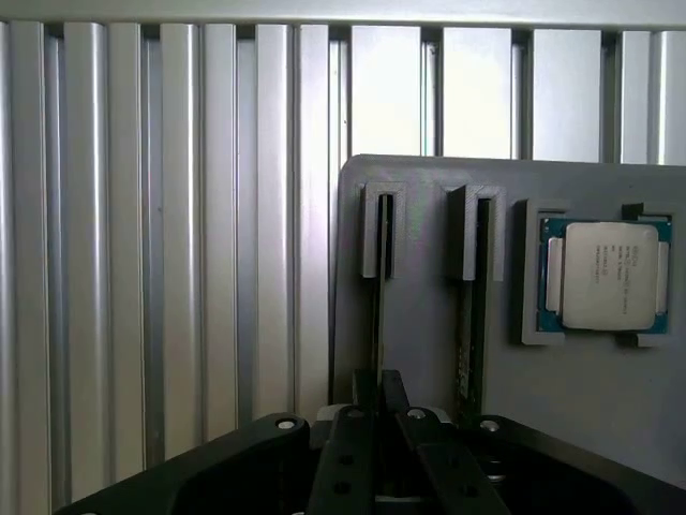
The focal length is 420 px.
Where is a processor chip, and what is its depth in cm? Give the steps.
Pixel: (611, 256)
Edge pixels: (607, 329), (612, 222)
Apparent size = sqrt((612 - 607)**2 + (329 - 222)**2) = 107 px
Actual size ~ 4.2 cm
Distance from the camera = focal length * actual size / apparent size = 420 * 4.2 / 107 = 16.5 cm
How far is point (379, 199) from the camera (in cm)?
15.3
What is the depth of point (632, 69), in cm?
18.5
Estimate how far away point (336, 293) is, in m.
0.179
